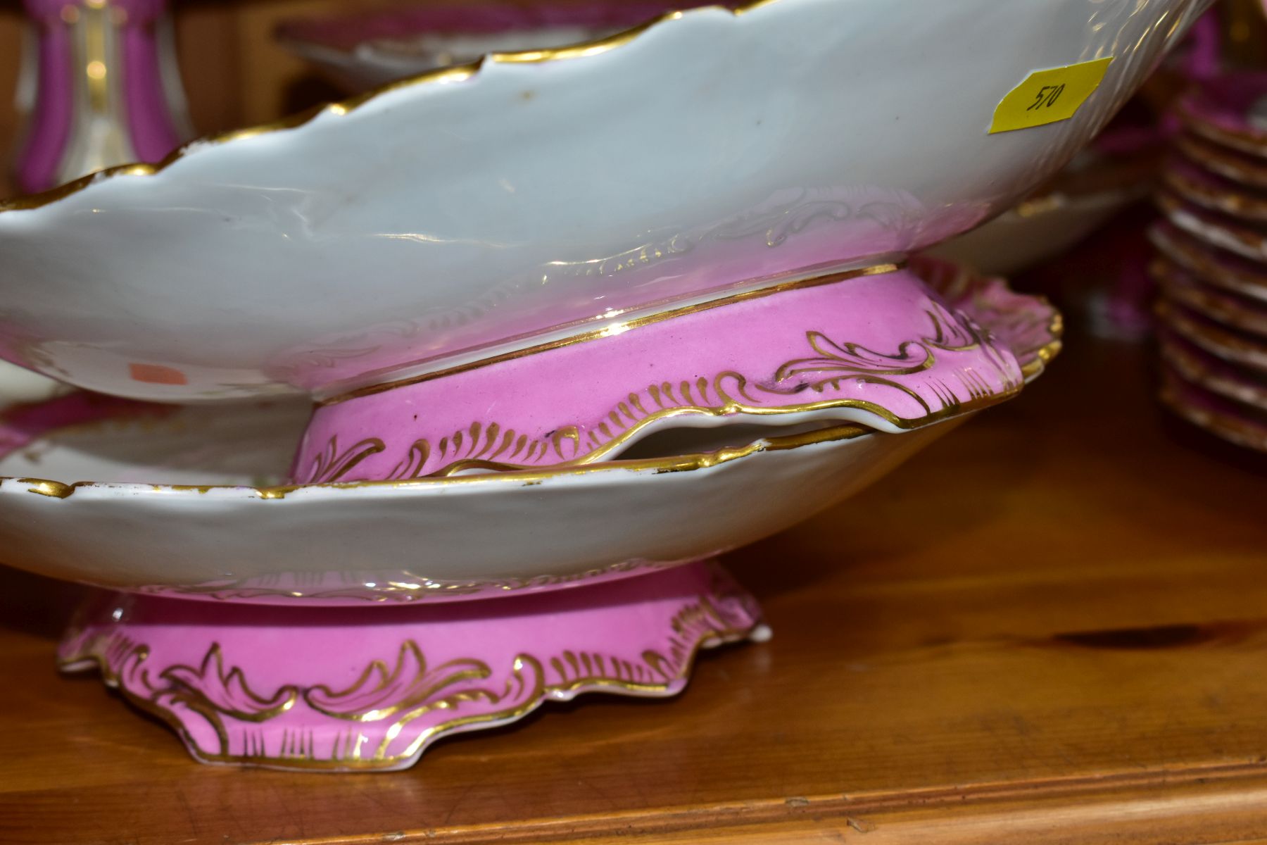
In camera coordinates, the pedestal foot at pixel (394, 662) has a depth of 35.8 centimeters.
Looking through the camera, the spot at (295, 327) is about 32.1 centimeters away.
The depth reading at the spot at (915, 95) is 31.0 centimeters.
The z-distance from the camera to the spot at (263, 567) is 32.2 centimeters.
